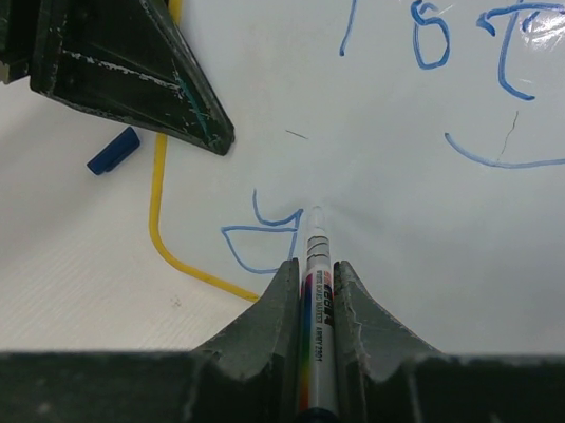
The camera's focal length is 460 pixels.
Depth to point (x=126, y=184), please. 339 mm
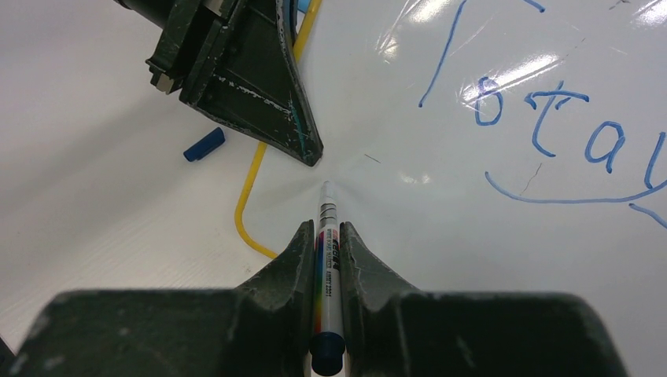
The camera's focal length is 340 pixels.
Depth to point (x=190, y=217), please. 292 mm
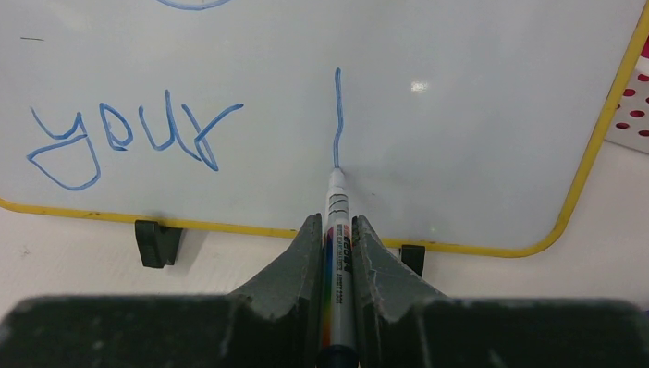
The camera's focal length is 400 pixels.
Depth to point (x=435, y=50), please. 182 mm
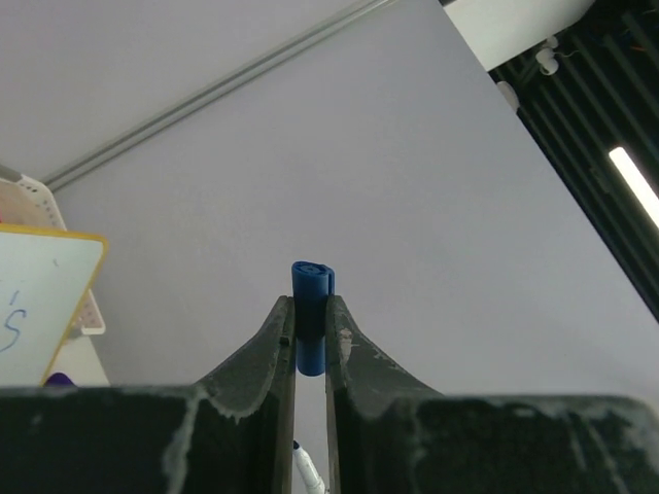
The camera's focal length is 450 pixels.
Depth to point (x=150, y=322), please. 873 mm
